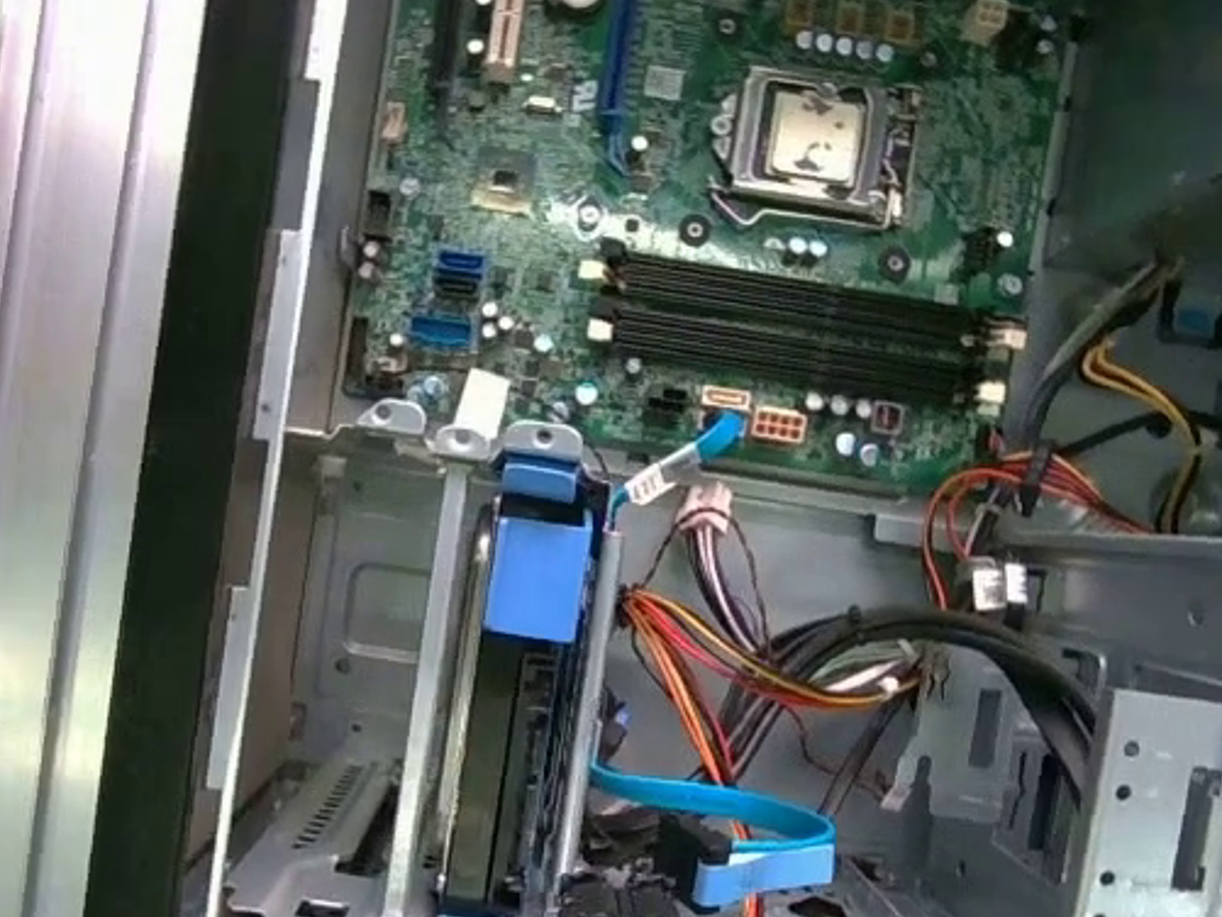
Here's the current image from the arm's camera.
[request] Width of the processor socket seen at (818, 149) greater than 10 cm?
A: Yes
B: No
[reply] B: No
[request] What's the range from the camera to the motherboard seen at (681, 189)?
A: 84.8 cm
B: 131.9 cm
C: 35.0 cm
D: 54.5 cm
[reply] C: 35.0 cm
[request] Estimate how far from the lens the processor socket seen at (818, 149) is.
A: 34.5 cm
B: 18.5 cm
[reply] A: 34.5 cm
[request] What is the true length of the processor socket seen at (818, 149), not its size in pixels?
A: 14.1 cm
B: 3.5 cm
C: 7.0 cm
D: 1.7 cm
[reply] C: 7.0 cm
